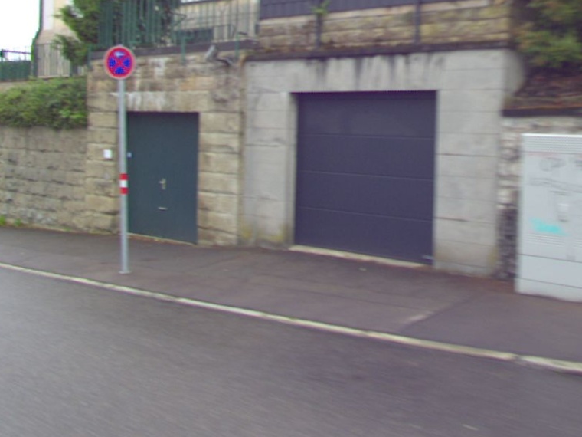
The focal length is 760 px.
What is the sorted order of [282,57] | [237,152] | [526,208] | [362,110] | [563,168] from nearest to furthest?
[563,168], [526,208], [362,110], [282,57], [237,152]

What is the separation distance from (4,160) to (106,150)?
4023 mm

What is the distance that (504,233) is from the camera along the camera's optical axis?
8.74 metres

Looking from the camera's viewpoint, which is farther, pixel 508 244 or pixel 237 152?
pixel 237 152

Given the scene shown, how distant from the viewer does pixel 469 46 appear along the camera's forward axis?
8.96 m

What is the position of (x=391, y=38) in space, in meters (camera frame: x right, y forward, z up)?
(1.35, 9.95, 2.32)

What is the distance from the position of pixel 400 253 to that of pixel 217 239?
3.33 metres

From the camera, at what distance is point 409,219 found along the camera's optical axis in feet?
32.7

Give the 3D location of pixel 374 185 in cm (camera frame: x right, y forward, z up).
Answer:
(114, 1030, 43)

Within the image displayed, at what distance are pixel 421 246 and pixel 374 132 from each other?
1640mm

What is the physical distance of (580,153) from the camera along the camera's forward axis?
739 cm

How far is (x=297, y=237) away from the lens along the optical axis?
1132 centimetres

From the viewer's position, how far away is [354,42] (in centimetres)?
1040

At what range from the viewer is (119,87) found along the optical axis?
13.8m

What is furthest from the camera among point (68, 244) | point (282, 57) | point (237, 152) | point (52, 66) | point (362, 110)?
point (52, 66)

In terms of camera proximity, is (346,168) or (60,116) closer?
(346,168)

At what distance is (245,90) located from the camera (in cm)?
1162

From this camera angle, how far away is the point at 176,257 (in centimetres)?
1136

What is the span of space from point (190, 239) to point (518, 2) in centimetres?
671

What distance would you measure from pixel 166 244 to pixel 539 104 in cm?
680

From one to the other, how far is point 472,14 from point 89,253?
22.8 ft

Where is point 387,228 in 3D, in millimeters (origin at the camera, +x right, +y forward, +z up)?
(1305, 10181, -129)

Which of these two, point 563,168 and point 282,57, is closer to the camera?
point 563,168
